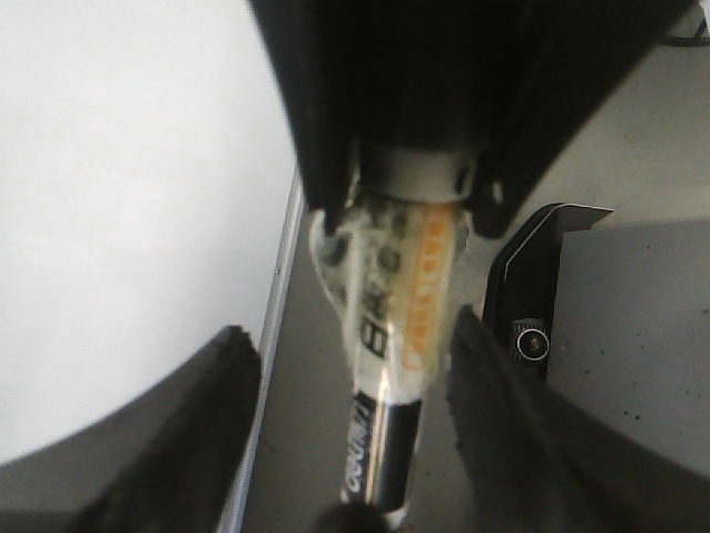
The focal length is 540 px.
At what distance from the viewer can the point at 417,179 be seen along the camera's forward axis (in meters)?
0.070

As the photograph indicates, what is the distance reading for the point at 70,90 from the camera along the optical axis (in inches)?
11.85

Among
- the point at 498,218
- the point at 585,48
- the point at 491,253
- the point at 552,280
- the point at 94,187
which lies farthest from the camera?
the point at 491,253

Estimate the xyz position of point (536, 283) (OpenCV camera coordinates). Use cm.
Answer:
(31.2, 2.8, 93.9)

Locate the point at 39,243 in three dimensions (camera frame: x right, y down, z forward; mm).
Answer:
(-169, -13, 295)

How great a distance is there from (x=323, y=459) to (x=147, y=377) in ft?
2.560

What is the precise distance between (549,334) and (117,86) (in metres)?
0.742

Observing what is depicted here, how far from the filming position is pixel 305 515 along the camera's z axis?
41.63 inches

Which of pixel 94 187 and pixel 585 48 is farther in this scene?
pixel 94 187

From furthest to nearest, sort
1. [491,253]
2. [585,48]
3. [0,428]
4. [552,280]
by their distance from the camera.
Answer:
1. [491,253]
2. [552,280]
3. [0,428]
4. [585,48]

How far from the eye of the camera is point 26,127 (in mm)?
285

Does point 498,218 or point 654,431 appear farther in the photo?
point 654,431

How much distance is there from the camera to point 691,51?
112.4cm

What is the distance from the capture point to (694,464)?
542mm

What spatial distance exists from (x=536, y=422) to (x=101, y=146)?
12.07 inches

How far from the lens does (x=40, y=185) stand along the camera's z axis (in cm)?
29.3

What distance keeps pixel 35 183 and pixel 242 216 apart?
5.59 inches

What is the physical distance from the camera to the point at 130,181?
13.11 inches

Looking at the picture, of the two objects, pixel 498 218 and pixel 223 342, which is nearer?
pixel 498 218

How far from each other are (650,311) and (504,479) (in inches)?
24.99

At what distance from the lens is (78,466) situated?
71 millimetres

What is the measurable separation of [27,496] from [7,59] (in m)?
0.287

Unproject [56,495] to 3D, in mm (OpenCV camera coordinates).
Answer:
(-34, 26, 64)
